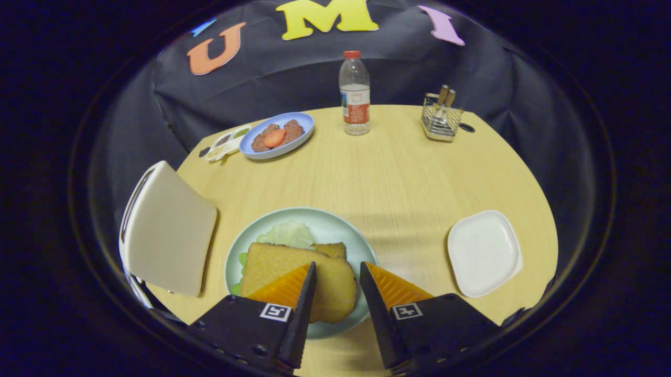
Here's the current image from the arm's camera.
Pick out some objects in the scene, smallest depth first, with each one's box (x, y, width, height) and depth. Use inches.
1. bread slice: [311, 242, 35, 16], 7.3 in
2. lettuce: [256, 220, 59, 30], 8.3 in
3. light green plate: [224, 207, 153, 132], 8.6 in
4. plastic water bottle: [339, 51, 31, 84], 10.1 in
5. metal wire basket: [421, 93, 42, 48], 12.3 in
6. tomato slice: [264, 129, 22, 19], 14.7 in
7. brown meat patty: [251, 124, 28, 28], 15.0 in
8. blue plate: [240, 112, 74, 47], 16.7 in

